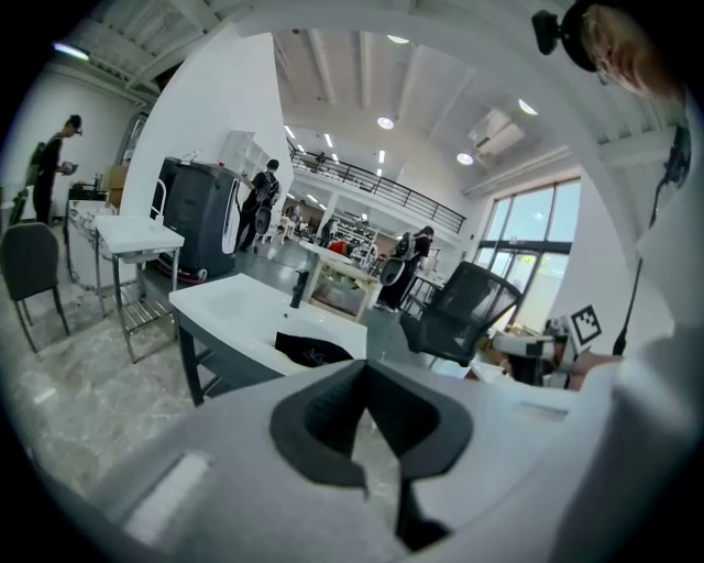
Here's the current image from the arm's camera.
Operator: which one closer to camera, point (319, 302) or point (300, 154)? Answer in a sentence.
Robot: I'd say point (319, 302).
Operator: which one closer to camera, point (426, 146) or point (494, 354)? Answer in a sentence.
Robot: I'd say point (494, 354).
Operator: which one closer to camera, point (508, 324) or point (409, 225)? Answer in a sentence.
Robot: I'd say point (508, 324).
Operator: What depth would a depth sensor at the camera report for point (230, 188), in metres? Round it. Answer in a sentence.
Robot: Its depth is about 1.2 metres.
